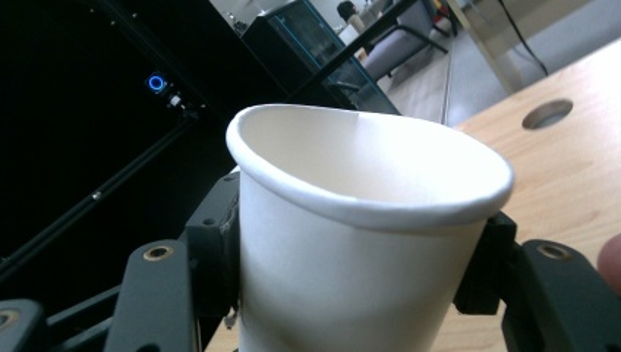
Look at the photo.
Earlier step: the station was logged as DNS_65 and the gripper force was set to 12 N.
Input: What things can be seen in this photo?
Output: A white cup, a black gripper, a light wooden tabletop with a round hole, a blue ring light, a chair, a dark glass-fronted cabinet and part of a fingertip.
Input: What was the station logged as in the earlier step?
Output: DNS_65
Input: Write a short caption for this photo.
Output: Gripper holding a white paper cup
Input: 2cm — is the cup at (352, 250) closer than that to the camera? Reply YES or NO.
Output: NO
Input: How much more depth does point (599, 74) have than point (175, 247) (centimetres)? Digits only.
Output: 27.6
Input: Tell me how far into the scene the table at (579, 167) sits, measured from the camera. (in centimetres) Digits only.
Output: 27.5
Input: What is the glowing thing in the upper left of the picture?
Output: It is a small blue ring of light against a dark background.
